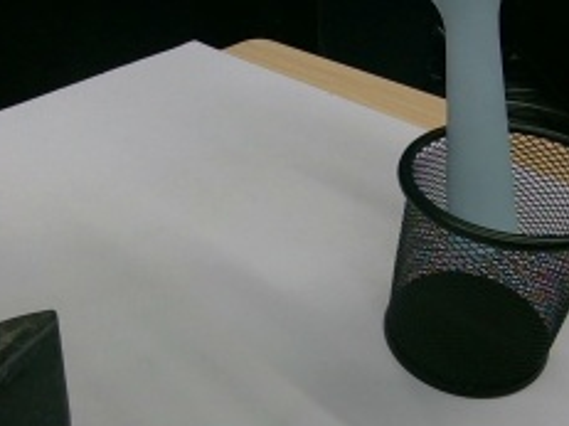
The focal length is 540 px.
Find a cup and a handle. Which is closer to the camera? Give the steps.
Cup: pixel (508, 264), depth ≈ 19.5 cm
Handle: pixel (479, 116), depth ≈ 23.1 cm
Compare the depths: 19.5 < 23.1
Closer: cup
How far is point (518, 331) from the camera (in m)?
0.23
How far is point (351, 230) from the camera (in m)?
0.35
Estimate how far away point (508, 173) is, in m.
0.24
